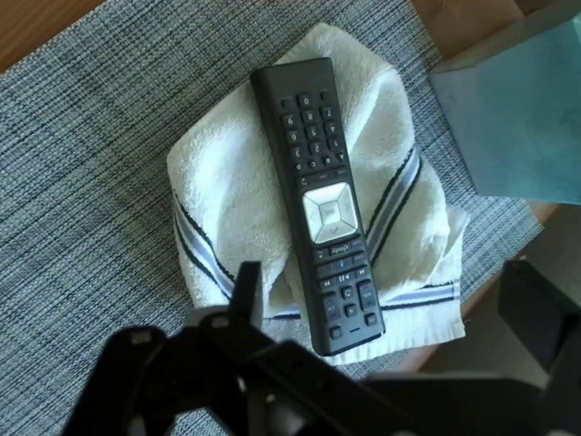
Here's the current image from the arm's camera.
How far is the teal tissue box at (551,121) from pixel (273,200)? Tell me briefly.

Approximately 173 mm.

Is the gap between the camera and the teal tissue box at (551,121) smaller than 400 mm? (yes/no)

Yes.

What is the depth value of pixel (193,36)? Tell me briefly.

Depth: 293 mm.

Compute the depth of pixel (14,255) in camera coordinates. Tell me briefly.

The depth is 284 mm.

